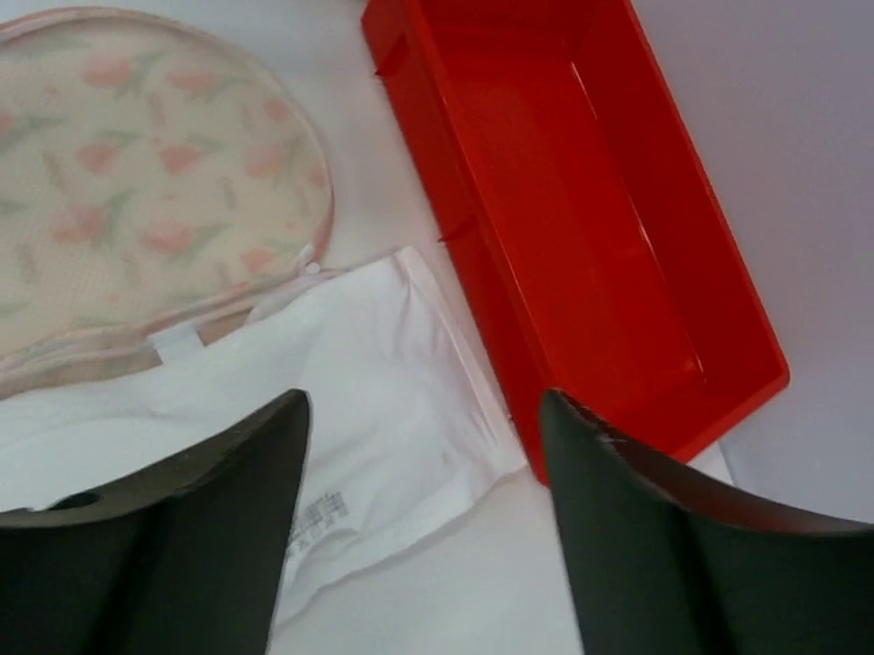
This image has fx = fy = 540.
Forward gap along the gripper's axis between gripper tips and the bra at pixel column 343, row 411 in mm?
97
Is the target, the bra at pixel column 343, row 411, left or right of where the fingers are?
left
